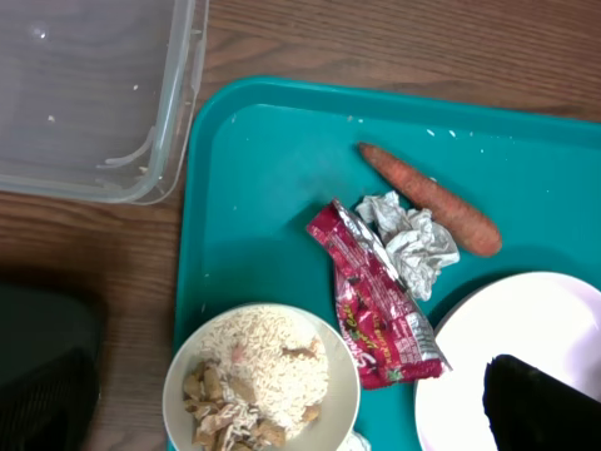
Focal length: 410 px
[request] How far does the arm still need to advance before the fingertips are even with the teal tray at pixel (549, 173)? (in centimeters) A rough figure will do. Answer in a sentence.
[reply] Along where the gripper points, the separation between its tips and the teal tray at pixel (549, 173) is 23 centimeters.
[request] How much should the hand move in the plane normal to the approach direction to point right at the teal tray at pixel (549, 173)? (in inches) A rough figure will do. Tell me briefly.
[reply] Move the gripper 8 inches right and 1 inch down.
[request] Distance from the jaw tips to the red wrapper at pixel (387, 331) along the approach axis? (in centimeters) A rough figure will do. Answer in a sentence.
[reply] Depth-wise, along the approach, the red wrapper at pixel (387, 331) lies in front of the fingers by 14 centimeters.
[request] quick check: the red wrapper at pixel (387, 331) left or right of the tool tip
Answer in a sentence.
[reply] From the hand's current position, the red wrapper at pixel (387, 331) is to the right.
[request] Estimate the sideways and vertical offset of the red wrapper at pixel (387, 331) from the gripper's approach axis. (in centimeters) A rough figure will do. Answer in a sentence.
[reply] It's 6 centimeters right and 11 centimeters down in the gripper's frame.
